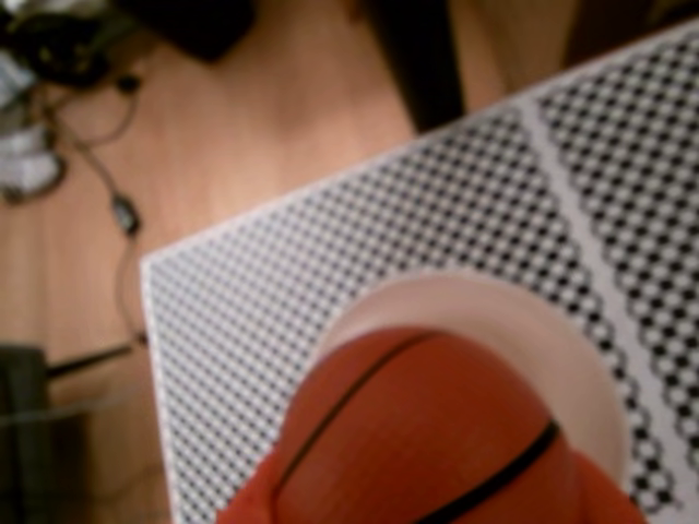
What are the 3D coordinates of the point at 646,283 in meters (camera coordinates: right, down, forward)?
(0.133, 0.007, 0.169)

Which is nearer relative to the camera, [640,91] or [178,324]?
[640,91]

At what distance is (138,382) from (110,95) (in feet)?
2.768

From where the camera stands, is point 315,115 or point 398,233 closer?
point 398,233

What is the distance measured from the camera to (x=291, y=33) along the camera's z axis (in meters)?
0.903

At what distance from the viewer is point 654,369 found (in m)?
0.163

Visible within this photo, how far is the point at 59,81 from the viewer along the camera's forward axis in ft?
3.743

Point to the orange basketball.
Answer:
(421,420)

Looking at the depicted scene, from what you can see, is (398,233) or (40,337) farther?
(40,337)

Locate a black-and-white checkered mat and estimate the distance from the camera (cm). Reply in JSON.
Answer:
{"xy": [328, 251], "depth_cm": 22.9}

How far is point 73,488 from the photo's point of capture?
101.4 cm

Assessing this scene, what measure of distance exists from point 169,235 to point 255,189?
0.273 metres

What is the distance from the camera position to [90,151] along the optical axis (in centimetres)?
113.7

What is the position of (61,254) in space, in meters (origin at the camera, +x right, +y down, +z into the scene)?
(-0.852, -0.037, 1.132)

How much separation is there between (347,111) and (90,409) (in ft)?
3.413

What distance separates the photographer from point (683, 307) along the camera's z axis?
163mm

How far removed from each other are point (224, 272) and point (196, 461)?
0.120m

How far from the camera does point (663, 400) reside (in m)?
0.160

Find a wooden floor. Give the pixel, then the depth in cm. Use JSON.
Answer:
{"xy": [274, 109], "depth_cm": 89.3}

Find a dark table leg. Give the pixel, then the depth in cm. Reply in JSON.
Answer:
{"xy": [421, 54], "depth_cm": 16.6}

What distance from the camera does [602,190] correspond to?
18.1 cm
